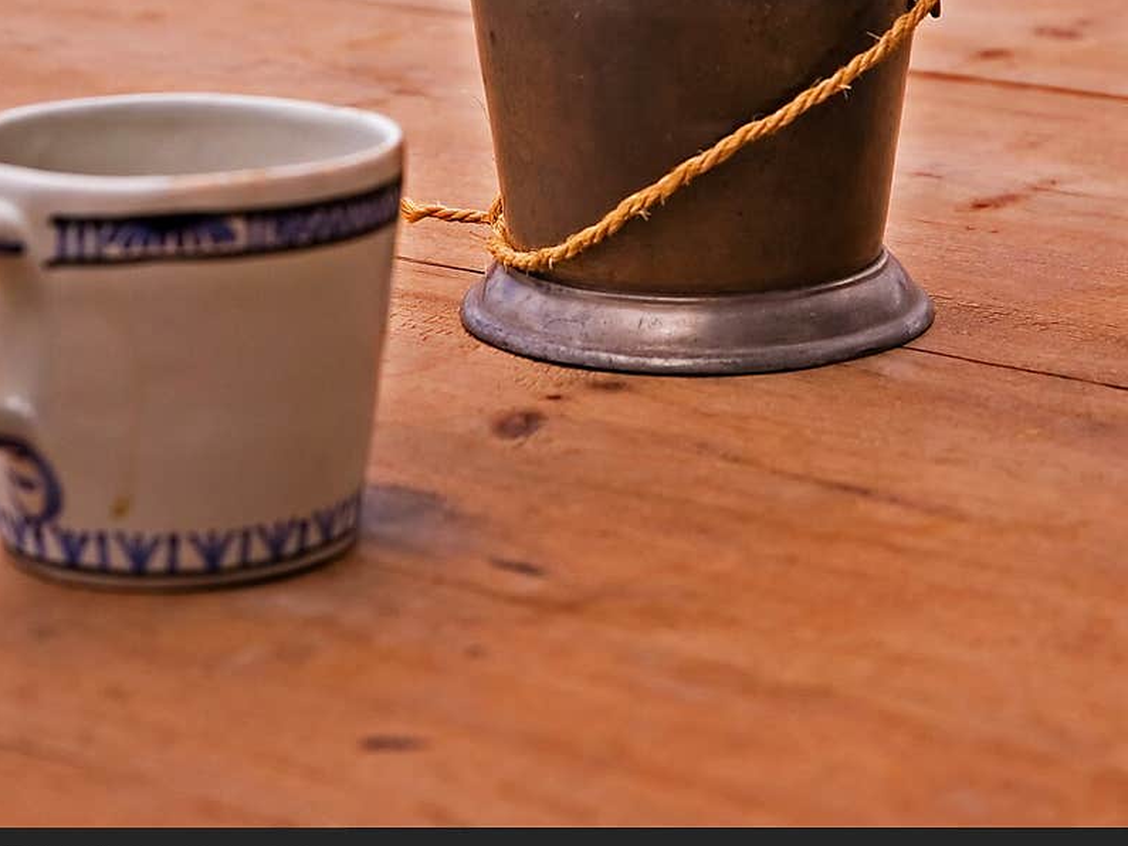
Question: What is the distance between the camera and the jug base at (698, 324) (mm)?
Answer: 851 mm.

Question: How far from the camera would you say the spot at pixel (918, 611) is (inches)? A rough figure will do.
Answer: 28 in.

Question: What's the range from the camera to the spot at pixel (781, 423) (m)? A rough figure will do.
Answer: 0.81 m.

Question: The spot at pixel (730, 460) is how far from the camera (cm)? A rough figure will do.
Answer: 79 cm.

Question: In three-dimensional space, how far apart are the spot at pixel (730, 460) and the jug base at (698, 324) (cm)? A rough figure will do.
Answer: 6 cm.

